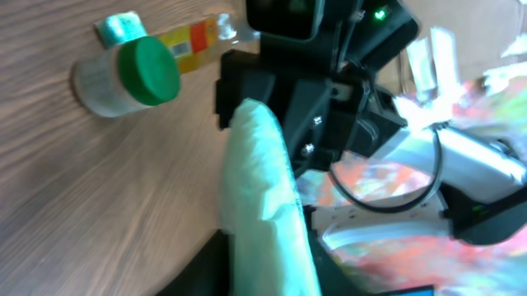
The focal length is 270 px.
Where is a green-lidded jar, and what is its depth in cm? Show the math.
Location: (127, 82)
Opposite edges: (77, 95), (175, 63)
Size in the image = √((175 - 77)² + (95 - 63)²) = 103 px
Physical size ≈ 10.2 cm
Depth = focal length · physical size / size in the image = 270 · 10.2 / 103 = 26.7 cm
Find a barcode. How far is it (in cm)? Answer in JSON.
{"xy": [182, 48], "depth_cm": 34.8}
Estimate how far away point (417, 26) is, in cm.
21.3
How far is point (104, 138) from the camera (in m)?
0.289
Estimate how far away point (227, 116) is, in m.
0.198
